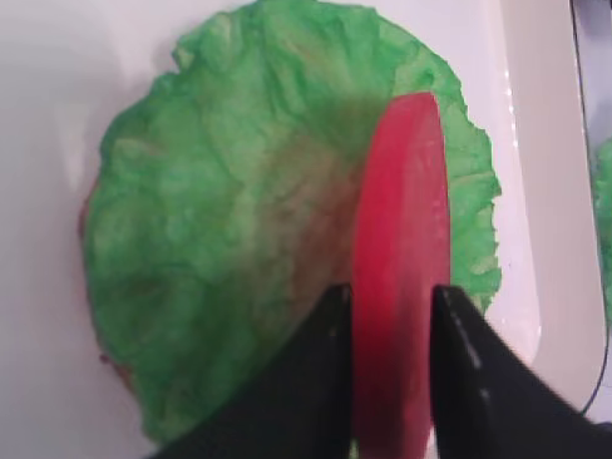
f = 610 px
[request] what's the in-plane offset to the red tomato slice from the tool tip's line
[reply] The move is 0.1cm right and 2.0cm up.
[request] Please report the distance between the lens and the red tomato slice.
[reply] Depth: 10.3cm.
